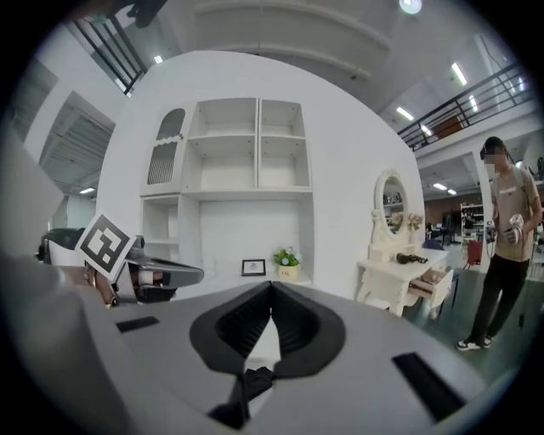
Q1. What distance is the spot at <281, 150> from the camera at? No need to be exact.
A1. Roughly 78 centimetres

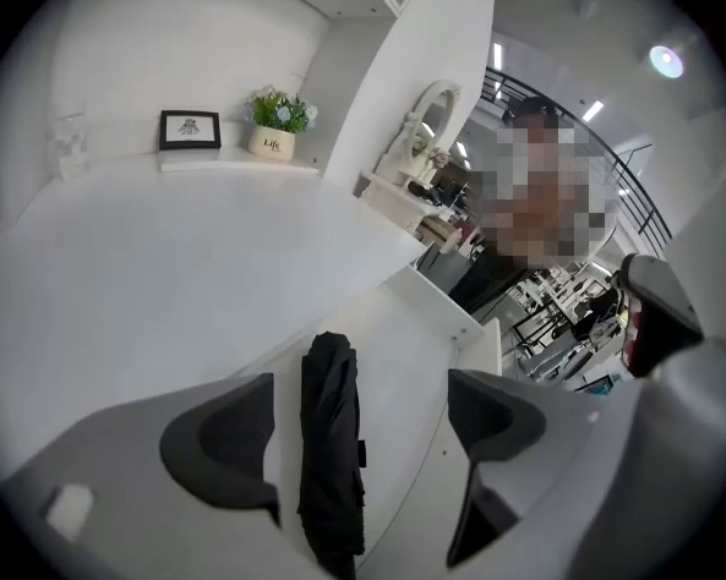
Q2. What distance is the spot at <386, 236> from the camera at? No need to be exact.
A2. Roughly 35 centimetres

